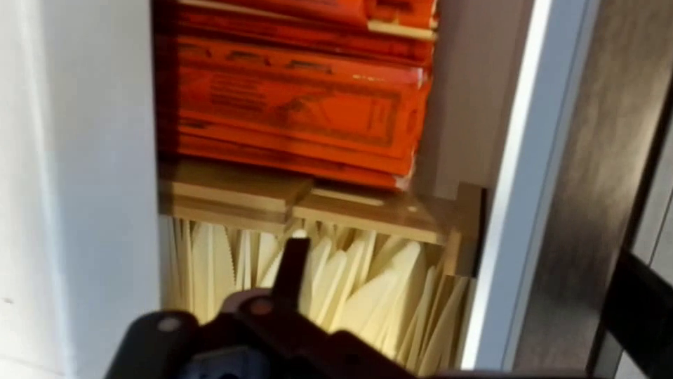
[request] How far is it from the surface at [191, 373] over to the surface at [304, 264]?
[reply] 44 mm
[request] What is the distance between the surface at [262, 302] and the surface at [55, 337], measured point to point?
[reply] 60 mm
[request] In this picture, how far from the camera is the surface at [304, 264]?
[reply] 138 mm
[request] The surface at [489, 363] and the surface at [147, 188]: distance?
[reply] 108 mm
